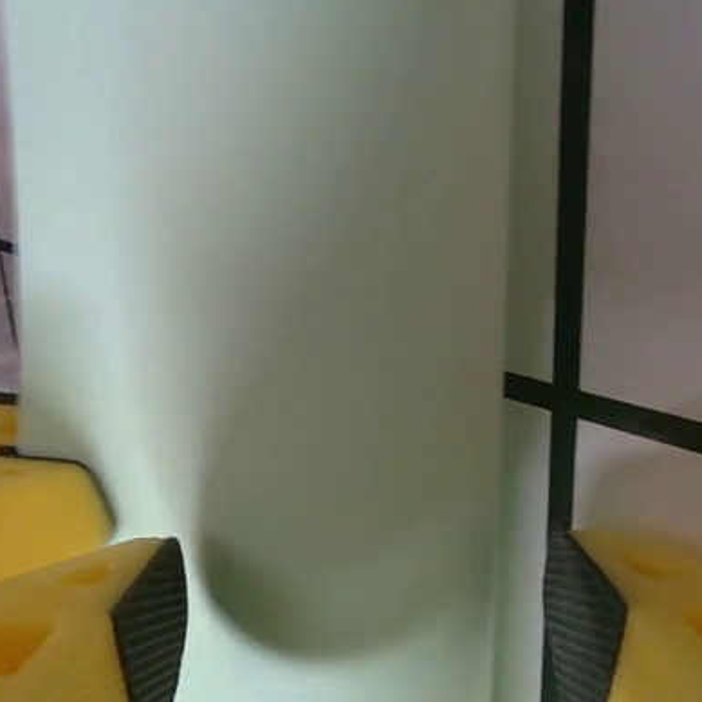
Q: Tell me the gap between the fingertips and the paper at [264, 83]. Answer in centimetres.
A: around 7.1 centimetres
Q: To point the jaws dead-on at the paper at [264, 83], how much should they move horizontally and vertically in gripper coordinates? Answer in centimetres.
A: left: 1.5 centimetres and up: 5.5 centimetres
